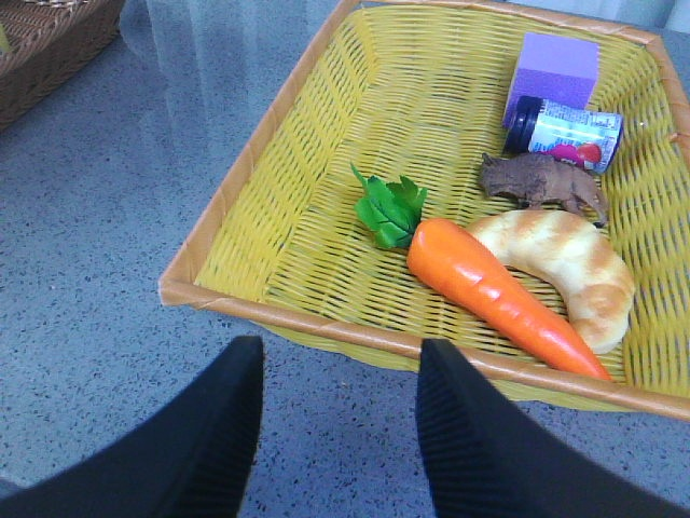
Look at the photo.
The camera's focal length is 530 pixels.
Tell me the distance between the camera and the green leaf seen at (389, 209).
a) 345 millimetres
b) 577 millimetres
a)

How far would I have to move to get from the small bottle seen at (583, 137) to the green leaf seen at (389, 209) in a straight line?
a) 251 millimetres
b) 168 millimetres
b)

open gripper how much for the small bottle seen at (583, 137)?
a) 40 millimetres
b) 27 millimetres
a)

